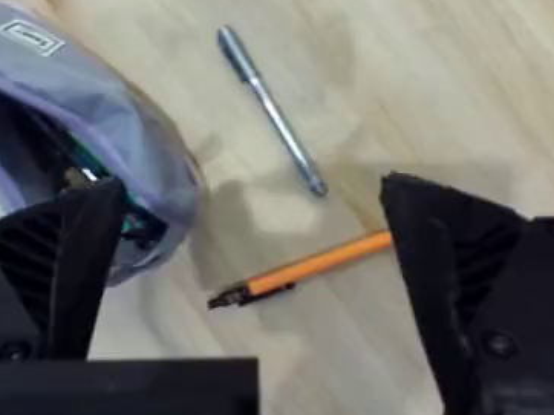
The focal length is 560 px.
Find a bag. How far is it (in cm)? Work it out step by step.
Location: (92, 130)
Edges: (4, 207), (106, 66)
Span in pixels = √((106 − 4)² + (207 − 66)²) = 174 px
Physical span ≈ 10.9 cm
Distance = focal length × physical span ÷ span in pixels = 560 × 10.9 ÷ 174 = 35.1 cm
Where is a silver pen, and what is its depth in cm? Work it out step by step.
Location: (231, 45)
Edges: (220, 27), (322, 197)
Span in pixels = √((322 − 220)² + (197 − 27)²) = 198 px
Physical span ≈ 14.4 cm
Distance = focal length × physical span ÷ span in pixels = 560 × 14.4 ÷ 198 = 40.7 cm
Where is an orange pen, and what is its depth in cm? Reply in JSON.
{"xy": [262, 285], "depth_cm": 40.4}
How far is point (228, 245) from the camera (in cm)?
41.5
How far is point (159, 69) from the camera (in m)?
0.421
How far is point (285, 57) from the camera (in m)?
0.415
